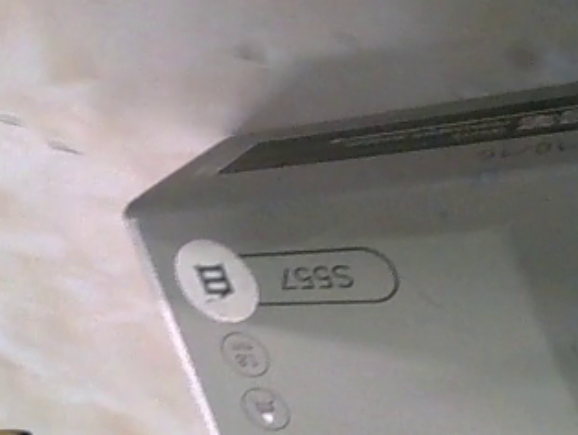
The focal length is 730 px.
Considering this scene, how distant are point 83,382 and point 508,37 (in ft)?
0.46

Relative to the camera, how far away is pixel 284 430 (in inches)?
4.35

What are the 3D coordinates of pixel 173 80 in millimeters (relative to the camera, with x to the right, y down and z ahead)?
(-21, -26, 137)

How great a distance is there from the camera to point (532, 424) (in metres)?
0.09

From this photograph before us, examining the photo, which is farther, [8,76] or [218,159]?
[8,76]

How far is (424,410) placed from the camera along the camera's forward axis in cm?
9.9

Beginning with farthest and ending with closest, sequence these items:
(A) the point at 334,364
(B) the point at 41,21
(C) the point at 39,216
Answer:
(C) the point at 39,216
(B) the point at 41,21
(A) the point at 334,364

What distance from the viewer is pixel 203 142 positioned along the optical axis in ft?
0.46

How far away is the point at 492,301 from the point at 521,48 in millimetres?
41

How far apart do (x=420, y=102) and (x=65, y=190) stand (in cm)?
8.6

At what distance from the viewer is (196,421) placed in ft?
0.58

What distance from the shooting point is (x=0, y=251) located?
183mm

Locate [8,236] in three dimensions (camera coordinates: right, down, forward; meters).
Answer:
(-0.068, 0.005, 0.179)

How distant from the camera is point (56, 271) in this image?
176mm

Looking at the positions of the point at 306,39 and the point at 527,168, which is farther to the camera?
the point at 306,39

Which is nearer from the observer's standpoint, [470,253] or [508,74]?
[470,253]

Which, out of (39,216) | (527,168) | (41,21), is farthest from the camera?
(39,216)

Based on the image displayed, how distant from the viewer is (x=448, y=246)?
8.6cm

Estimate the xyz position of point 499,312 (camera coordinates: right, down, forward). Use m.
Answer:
(0.026, 0.012, 0.087)

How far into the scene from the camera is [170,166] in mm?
146
